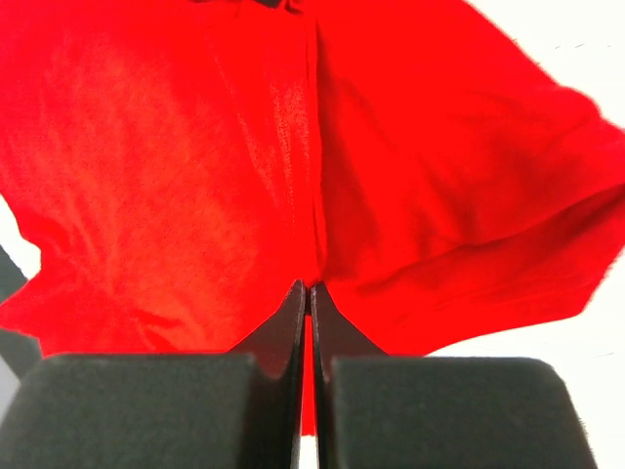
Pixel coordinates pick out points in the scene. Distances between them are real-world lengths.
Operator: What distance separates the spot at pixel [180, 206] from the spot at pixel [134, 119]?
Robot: ~6.7 cm
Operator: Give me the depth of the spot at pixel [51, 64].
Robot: ~28.1 cm
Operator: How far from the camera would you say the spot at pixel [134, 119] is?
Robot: ~26.0 cm
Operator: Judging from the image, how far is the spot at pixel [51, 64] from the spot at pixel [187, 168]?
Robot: ~14.2 cm
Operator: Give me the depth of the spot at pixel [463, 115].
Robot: ~17.5 cm
